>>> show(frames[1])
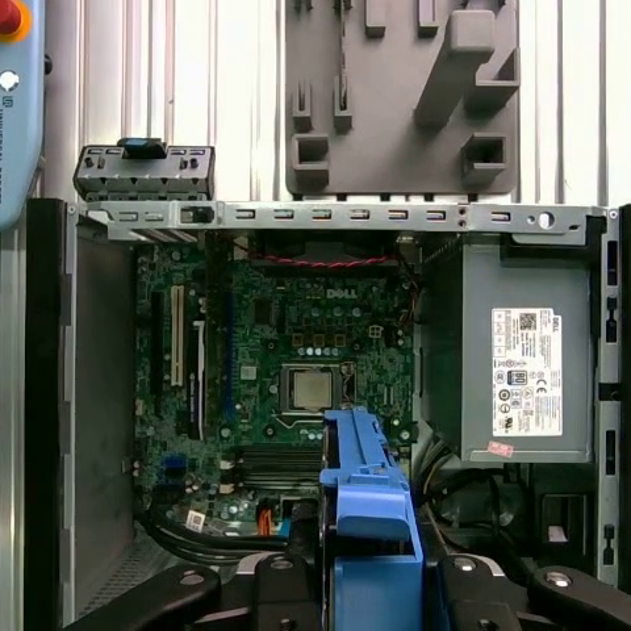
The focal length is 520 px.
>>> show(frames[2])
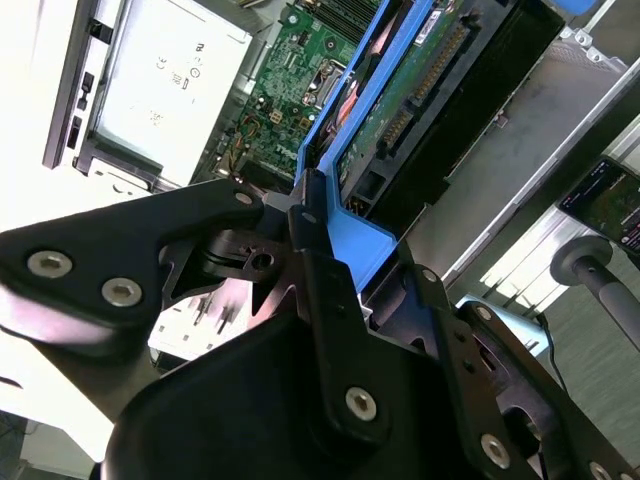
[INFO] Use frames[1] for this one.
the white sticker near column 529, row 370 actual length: 8 centimeters
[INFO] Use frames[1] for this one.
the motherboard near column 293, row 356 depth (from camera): 45 centimeters
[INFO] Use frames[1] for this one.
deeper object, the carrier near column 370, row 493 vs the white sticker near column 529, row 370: the white sticker
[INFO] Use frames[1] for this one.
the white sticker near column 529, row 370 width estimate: 4 centimeters
